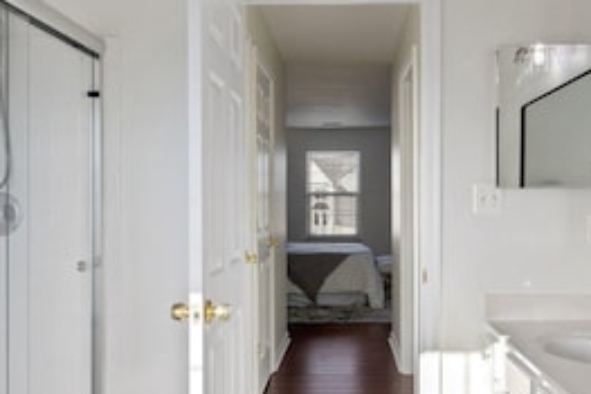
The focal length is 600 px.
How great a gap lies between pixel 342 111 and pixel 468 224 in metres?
5.41

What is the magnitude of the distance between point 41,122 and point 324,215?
722 cm

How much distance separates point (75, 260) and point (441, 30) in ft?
5.57

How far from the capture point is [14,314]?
2.11m

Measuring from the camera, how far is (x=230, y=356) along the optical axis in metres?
2.15

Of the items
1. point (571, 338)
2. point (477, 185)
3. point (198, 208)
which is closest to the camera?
point (198, 208)

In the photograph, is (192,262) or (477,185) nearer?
(192,262)

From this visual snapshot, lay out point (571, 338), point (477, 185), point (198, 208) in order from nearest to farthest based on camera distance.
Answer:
1. point (198, 208)
2. point (571, 338)
3. point (477, 185)

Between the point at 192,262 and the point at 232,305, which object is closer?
the point at 192,262

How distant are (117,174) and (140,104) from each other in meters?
0.30

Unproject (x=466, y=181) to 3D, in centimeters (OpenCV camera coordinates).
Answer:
(70, -6, 235)

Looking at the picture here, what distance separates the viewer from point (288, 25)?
4071 millimetres

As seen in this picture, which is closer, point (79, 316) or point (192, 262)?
point (192, 262)

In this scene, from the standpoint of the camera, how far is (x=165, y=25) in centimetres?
248

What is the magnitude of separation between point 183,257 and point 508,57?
1536 millimetres

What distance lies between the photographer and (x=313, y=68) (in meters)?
5.38

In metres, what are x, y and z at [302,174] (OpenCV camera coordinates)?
(0.15, -0.34, 9.37)

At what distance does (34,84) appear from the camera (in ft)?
7.27

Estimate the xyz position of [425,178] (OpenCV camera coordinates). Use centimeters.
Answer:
(54, -7, 237)

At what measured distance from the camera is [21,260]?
2.15 m

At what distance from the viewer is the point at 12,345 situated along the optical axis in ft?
6.89

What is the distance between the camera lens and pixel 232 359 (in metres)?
2.19

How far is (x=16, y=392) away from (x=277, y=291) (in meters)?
2.79
